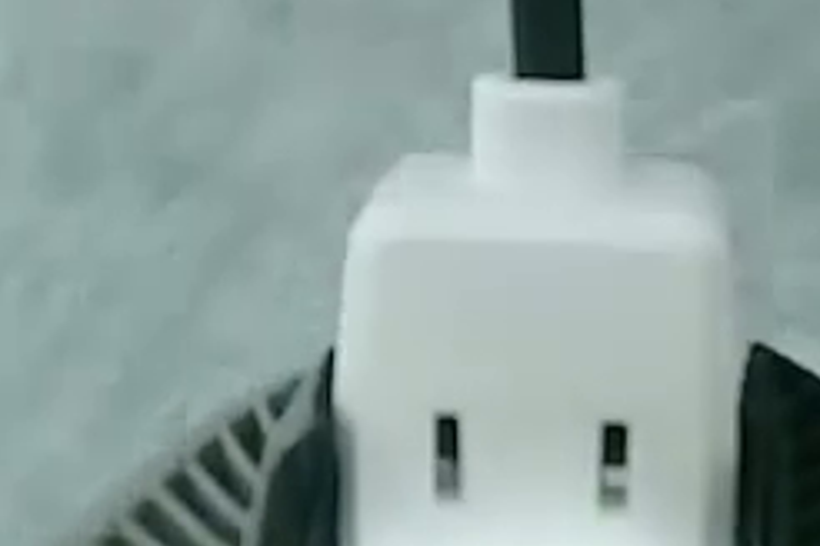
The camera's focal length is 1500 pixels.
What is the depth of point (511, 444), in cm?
11.4
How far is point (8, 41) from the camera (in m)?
0.29
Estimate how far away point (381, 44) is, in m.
0.26
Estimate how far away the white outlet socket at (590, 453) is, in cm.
11.5
